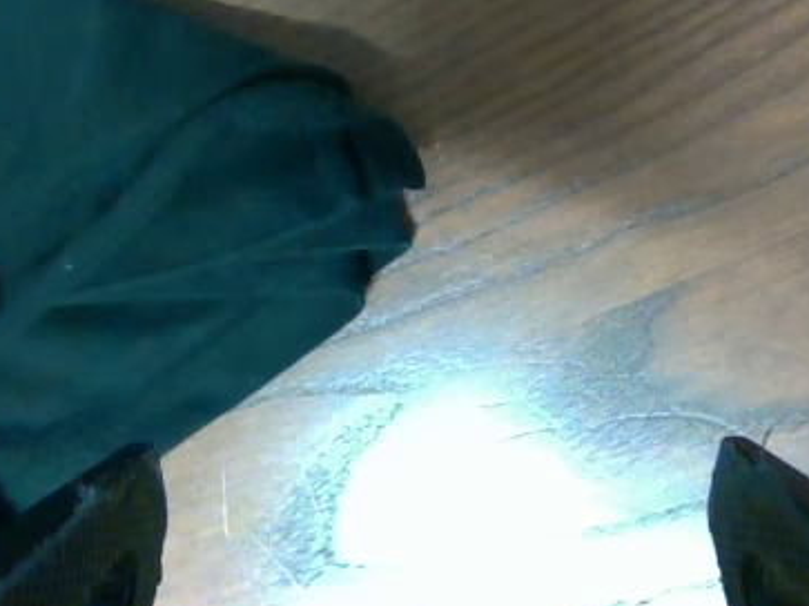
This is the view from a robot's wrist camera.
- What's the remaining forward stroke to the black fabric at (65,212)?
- 4.5 in
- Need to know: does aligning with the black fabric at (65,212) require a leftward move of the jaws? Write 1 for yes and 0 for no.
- 1
